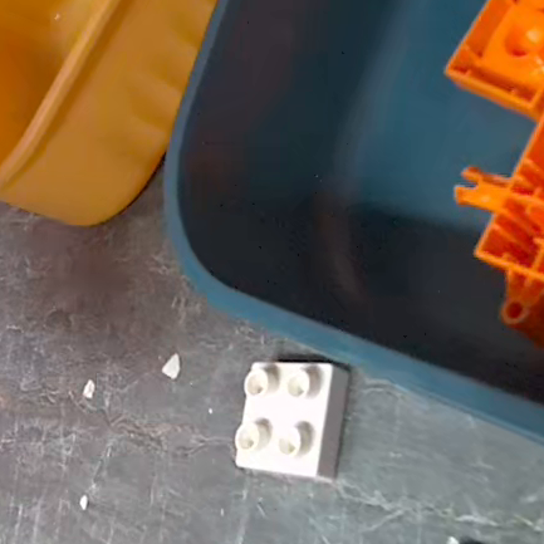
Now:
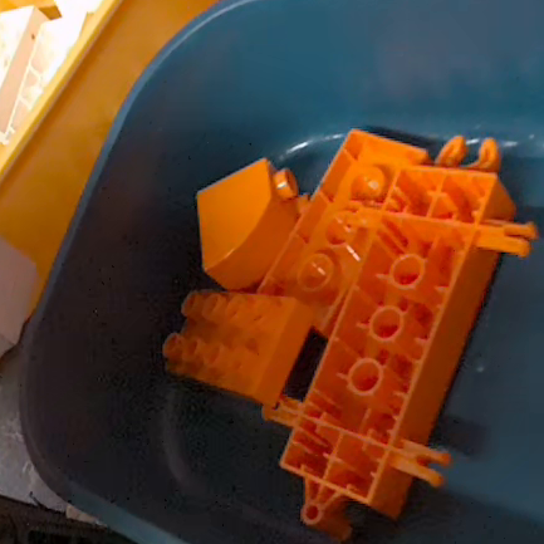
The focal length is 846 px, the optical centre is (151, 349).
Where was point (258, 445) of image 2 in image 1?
[450, 237]
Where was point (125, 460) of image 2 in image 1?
[289, 277]
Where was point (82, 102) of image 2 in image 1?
out of view
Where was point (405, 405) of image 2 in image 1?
out of view
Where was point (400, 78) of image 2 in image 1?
out of view
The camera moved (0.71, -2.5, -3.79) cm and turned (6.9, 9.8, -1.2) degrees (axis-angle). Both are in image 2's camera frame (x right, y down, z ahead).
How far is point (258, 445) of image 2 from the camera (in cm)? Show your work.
Same point in image 1: (450, 237)
Lens distortion: small, but non-square pixels can throw off triangulation
Estimated depth ≈ 28.7 cm
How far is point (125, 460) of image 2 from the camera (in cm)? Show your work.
Same point in image 1: (289, 277)
Lens distortion: small, but non-square pixels can throw off triangulation
Estimated depth ≈ 29.4 cm
